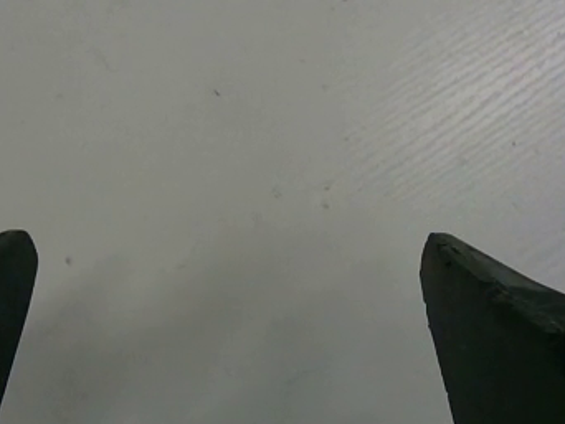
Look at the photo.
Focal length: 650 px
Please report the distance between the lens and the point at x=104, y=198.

24.4 centimeters

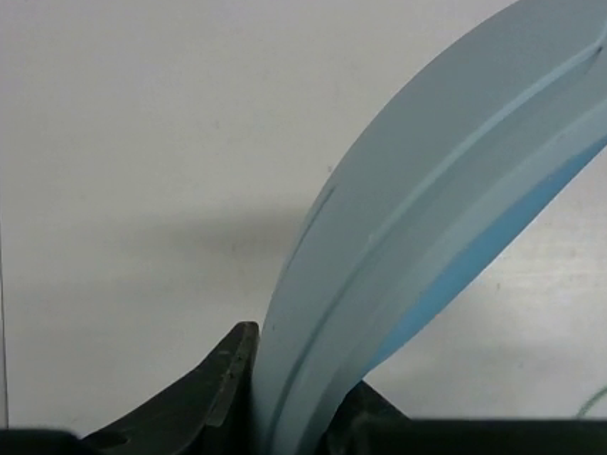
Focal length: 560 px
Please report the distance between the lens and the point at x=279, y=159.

41.5 centimeters

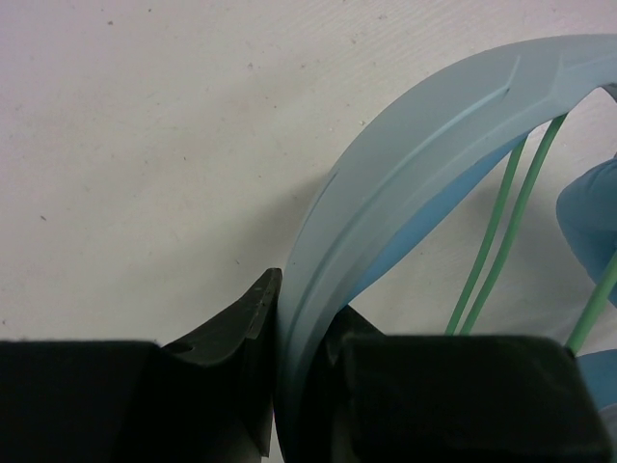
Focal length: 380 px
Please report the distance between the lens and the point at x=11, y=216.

27.3 centimeters

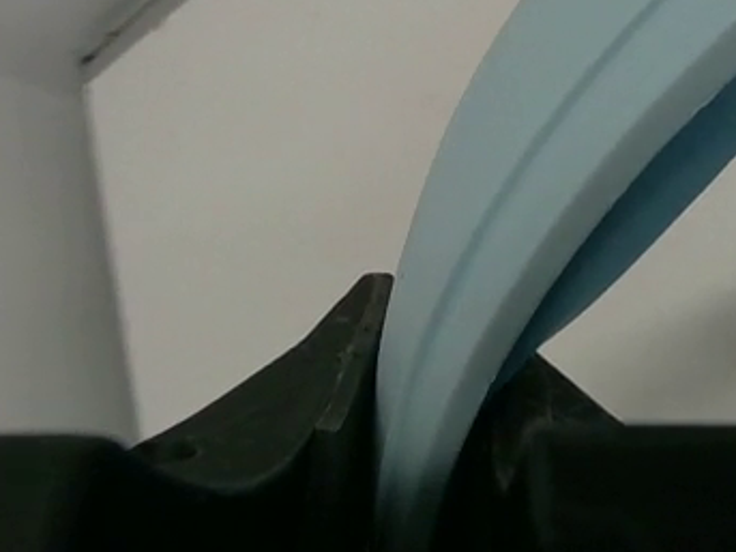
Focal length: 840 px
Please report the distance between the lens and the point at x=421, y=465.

8.8 centimeters

